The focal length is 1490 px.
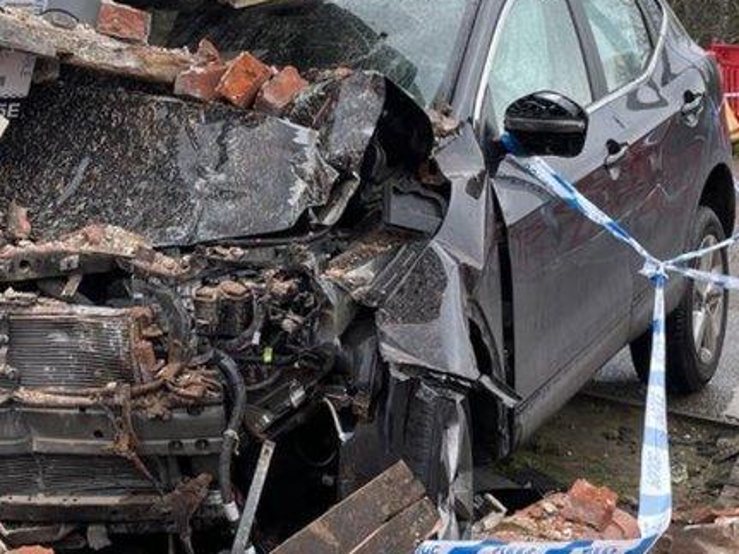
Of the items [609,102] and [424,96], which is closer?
[424,96]

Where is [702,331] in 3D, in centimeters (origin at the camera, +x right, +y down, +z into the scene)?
(152, 25, 707)

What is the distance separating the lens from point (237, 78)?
4261 mm

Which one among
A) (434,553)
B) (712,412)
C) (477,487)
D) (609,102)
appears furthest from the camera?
(712,412)

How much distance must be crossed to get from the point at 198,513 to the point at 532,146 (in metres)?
1.62

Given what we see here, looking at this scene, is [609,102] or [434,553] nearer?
[434,553]

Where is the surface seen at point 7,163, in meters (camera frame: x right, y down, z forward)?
(-1.04, -0.33, 4.22)

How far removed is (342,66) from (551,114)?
79 cm

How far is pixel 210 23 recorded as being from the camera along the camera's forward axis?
538 cm

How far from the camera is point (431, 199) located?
413cm

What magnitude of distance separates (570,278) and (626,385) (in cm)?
247

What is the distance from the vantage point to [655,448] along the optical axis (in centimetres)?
436

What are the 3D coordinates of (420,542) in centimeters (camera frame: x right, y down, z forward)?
(11, 59, 334)

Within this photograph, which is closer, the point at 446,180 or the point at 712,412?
the point at 446,180

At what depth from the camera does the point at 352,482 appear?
3.61 meters

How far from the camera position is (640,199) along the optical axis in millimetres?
5772

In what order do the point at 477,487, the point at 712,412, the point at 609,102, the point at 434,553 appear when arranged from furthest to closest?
the point at 712,412 → the point at 609,102 → the point at 477,487 → the point at 434,553

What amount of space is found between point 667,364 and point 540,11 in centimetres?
223

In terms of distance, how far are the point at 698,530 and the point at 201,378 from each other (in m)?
1.88

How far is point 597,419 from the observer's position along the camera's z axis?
6784 millimetres

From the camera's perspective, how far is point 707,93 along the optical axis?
22.4ft

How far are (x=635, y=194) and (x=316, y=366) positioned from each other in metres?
2.44

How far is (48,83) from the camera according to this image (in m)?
4.37
